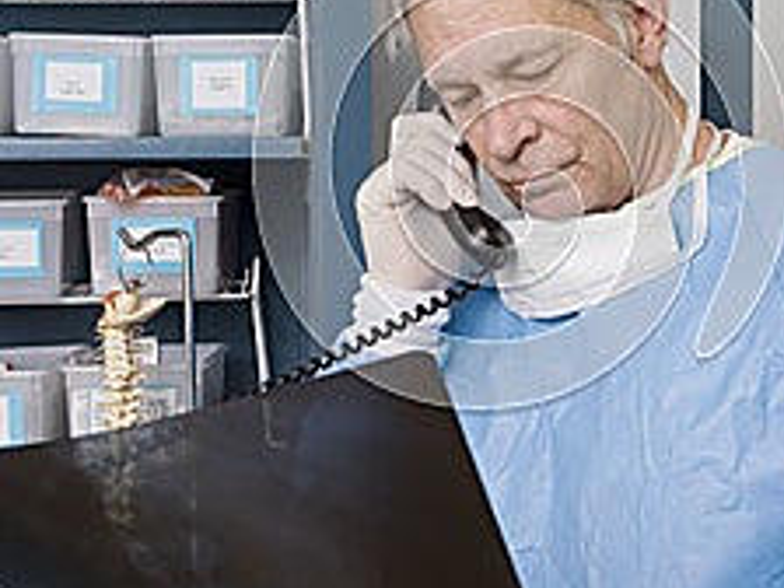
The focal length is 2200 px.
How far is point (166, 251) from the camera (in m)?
2.180
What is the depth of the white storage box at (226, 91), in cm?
212.1
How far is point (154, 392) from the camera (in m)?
2.146
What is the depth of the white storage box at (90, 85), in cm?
213.1
